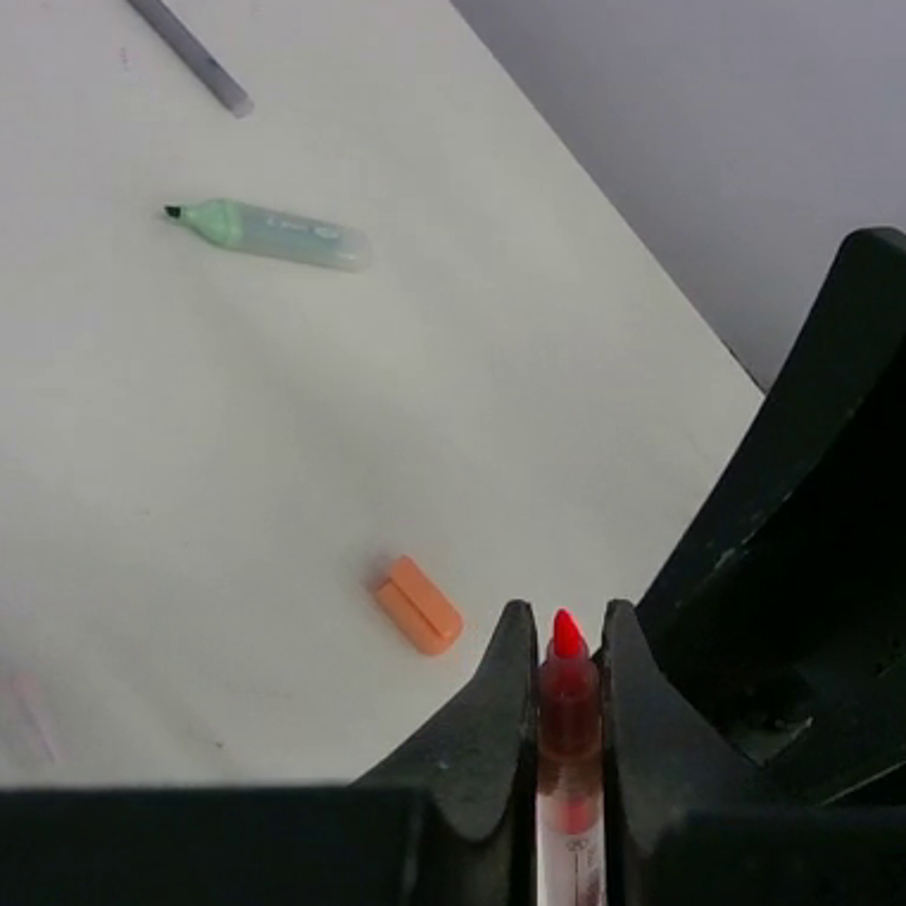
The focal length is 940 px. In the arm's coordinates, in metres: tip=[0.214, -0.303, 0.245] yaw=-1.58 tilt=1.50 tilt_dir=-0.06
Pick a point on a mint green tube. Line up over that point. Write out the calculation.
Mint green tube: pixel (238, 227)
Where the gripper would land: (113, 884)
Error right in the image ≈ -0.029 m (measured in the arm's xy plane; from this camera angle, the point appears right of the landing spot)
Error up in the image ≈ 0.280 m
Image right, in the arm's axes = (cos(yaw), sin(yaw)) = (cos(-1.58), sin(-1.58)) = (-0.009, -1.000)
Image up, in the arm's axes = (-sin(yaw), cos(yaw)) = (1.000, -0.009)
Move = error right × image right + error up × image up = -0.029 × (-0.009, -1.000) + 0.280 × (1.000, -0.009) = (0.280, 0.026) m
New position = tip + move = (0.214, -0.303) + (0.280, 0.026) = (0.494, -0.277) m
Length of the move = √(0.280² + 0.026²) = 0.281 m
Lined up before moving (within 0.02 m)? 0.281 ≥ 0.02, so no
